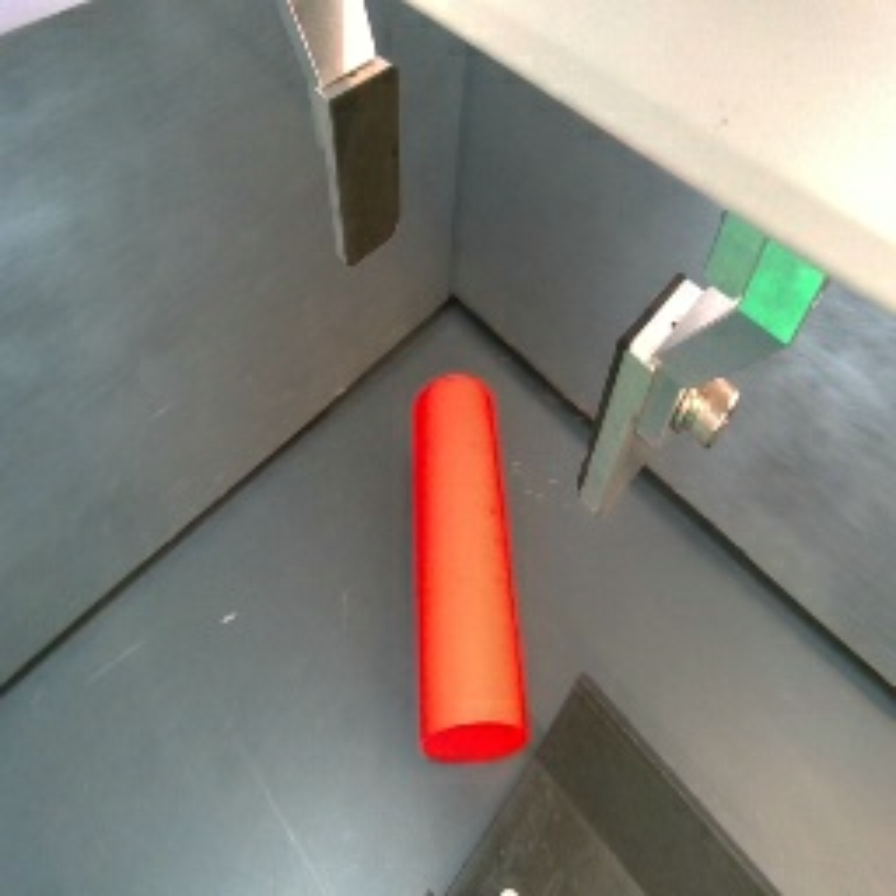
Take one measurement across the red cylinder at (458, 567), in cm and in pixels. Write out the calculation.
Actual size ≈ 4.5 cm
Edge pixels: (419, 569), (510, 566)
Size in the image = √((510 - 419)² + (569 - 566)²) = 91 px
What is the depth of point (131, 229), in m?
0.300
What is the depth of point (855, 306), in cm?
28.7
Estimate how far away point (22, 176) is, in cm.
27.5
